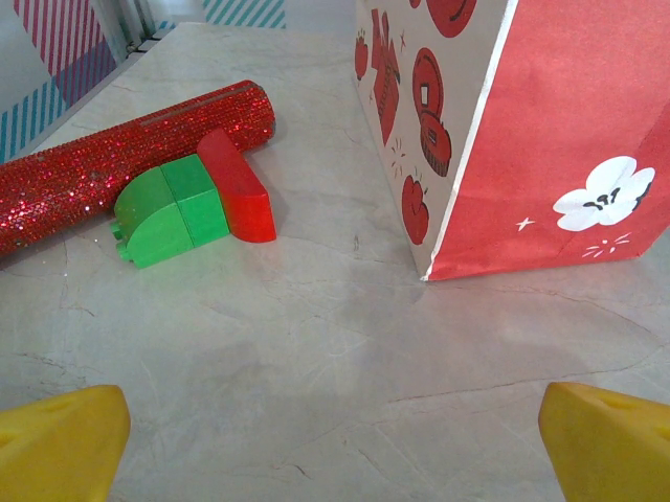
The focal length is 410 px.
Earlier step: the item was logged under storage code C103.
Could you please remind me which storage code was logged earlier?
C103
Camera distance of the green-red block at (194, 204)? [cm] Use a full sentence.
The green-red block at (194, 204) sits 19.2 cm from the camera.
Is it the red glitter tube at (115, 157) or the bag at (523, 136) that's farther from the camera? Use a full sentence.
Of the two, the red glitter tube at (115, 157) and the bag at (523, 136), the farther is the red glitter tube.
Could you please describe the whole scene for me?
A pale, marbled surface holds a few colourful items, with yellow gripper fingers showing at the lower left and right. On the left, a sparkly red cylinder lies beside green and red toy blocks, and on the right stands a red and white paper bag or box with printed designs. Patterned material with stripes is visible in the background.
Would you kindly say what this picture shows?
It shows a gripper's view of a light marbled surface with a glittery red cylinder, some green and red blocks, and a decorated red and white bag or box.
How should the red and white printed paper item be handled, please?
Gently, to avoid crushing it.
